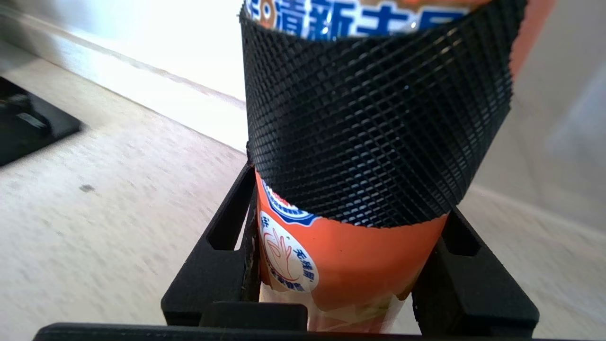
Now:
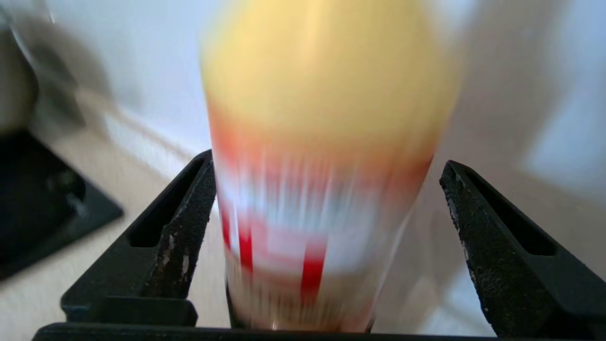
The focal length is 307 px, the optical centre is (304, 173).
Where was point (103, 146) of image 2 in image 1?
[58, 73]
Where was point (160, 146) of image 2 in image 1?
[114, 60]
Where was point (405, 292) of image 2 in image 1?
hidden
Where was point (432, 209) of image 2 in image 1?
hidden
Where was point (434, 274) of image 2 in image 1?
hidden
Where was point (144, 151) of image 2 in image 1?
[100, 71]
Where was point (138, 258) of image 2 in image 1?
on the gripper
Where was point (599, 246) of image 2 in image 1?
[536, 75]
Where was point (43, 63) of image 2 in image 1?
out of view
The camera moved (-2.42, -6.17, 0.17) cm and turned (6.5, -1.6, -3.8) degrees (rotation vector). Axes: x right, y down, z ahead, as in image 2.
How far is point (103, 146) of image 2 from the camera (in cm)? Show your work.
Match in image 1: (58, 73)
Lens distortion: small
Corrected for the turn = (58, 73) rotated by (-6.5, 1.6, 3.8) degrees = (85, 97)
Shift in y = 97 - 146 = -49 px
Pixels from centre = 97 - 173 = -76 px
Depth = (focal length * move down - pixels from centre * move ahead) / shift = (307 * (-6.17) - (-76) * 0.17) / (-49) = (-1894.19 - (-12.92)) / (-49) = -1881.27 / (-49) = 38.4 cm
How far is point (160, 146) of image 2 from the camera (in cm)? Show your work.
Match in image 1: (114, 60)
Lens distortion: small
Corrected for the turn = (114, 60) rotated by (-6.5, 1.6, 3.8) degrees = (138, 88)
Shift in y = 88 - 146 = -58 px
Pixels from centre = 88 - 173 = -85 px
Depth = (focal length * move down - pixels from centre * move ahead) / shift = (307 * (-6.17) - (-85) * 0.17) / (-58) = (-1894.19 - (-14.45)) / (-58) = -1879.74 / (-58) = 32.4 cm
